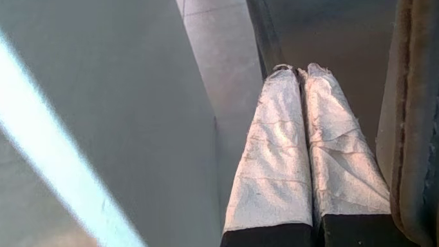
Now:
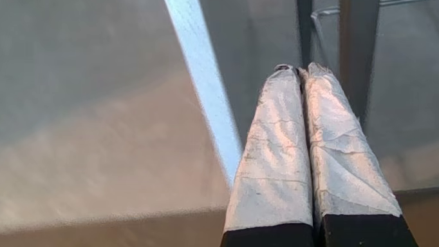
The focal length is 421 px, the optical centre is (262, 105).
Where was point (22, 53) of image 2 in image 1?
out of view
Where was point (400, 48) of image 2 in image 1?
hidden
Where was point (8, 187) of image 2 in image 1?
out of view
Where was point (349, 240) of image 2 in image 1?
on the gripper
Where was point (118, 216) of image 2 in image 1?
out of view
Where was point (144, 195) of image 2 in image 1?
out of view
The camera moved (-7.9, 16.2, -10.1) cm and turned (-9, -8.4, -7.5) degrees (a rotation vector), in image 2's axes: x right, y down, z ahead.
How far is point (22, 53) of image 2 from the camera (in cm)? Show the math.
Match in image 1: out of view, so can't triangulate
Depth ≈ 125.2 cm
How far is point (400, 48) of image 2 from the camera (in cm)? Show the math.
Match in image 1: hidden, so can't triangulate
Depth ≈ 106.8 cm
